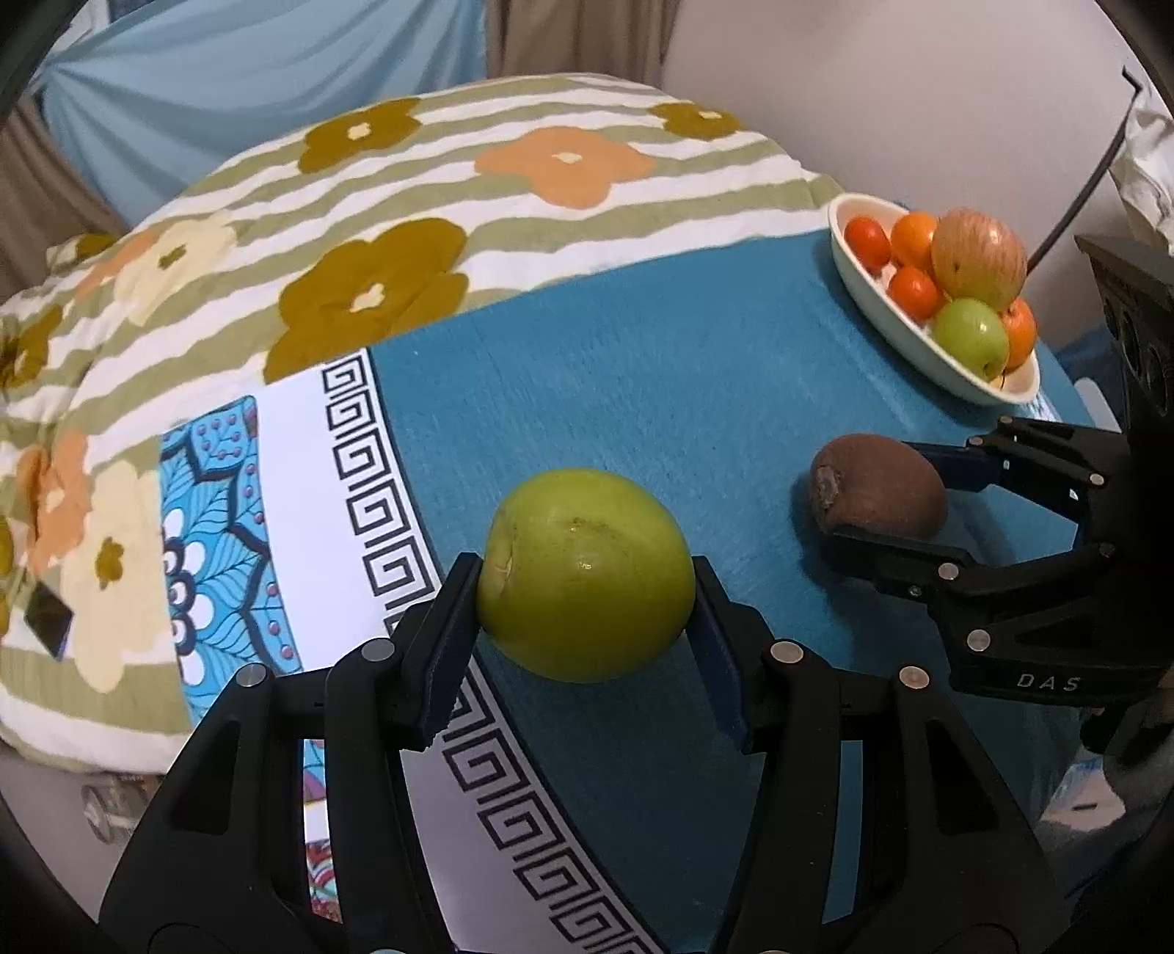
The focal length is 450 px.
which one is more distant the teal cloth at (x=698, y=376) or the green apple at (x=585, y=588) the teal cloth
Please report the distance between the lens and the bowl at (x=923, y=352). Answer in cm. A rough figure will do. 19 cm
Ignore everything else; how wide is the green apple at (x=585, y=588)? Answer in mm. 48 mm
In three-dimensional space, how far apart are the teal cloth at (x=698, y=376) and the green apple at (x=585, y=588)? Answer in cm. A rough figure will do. 14 cm
